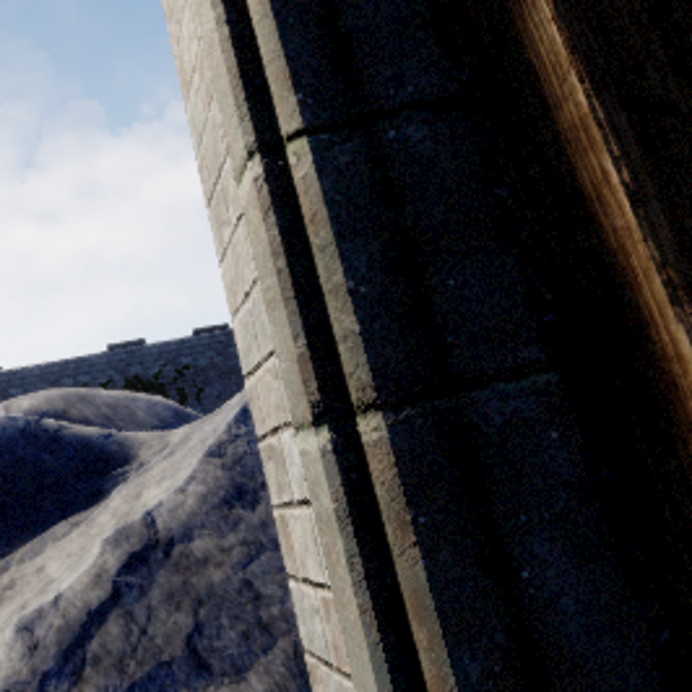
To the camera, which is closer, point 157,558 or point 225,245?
point 225,245

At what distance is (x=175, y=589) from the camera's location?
10.6ft

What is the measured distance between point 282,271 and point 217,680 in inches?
87.0

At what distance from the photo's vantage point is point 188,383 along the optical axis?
80.5 ft

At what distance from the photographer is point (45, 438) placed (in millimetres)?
4714

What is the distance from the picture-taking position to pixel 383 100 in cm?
110

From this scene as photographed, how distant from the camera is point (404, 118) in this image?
1.09 m

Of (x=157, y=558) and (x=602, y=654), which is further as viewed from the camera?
(x=157, y=558)

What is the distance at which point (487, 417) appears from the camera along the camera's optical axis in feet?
3.42

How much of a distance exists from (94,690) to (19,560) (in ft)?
3.54

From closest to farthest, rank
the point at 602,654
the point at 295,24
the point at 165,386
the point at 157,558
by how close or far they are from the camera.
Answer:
the point at 602,654 → the point at 295,24 → the point at 157,558 → the point at 165,386

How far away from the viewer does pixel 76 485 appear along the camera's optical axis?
14.6ft

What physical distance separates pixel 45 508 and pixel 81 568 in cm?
109

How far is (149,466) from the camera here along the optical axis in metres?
4.25

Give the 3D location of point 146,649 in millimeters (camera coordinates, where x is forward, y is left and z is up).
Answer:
(2976, 694, -994)

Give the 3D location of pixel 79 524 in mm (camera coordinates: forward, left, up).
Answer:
(3971, 1267, -816)

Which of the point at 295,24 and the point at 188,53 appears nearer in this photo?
the point at 295,24

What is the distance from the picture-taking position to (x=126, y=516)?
371cm

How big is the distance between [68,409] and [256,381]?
3640 mm

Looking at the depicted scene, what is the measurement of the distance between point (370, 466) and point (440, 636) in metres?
0.19

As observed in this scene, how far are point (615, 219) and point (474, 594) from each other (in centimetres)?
44

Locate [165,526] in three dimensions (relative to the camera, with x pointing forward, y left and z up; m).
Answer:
(3.49, 0.75, -0.71)

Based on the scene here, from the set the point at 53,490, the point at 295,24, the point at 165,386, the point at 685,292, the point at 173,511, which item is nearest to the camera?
the point at 685,292
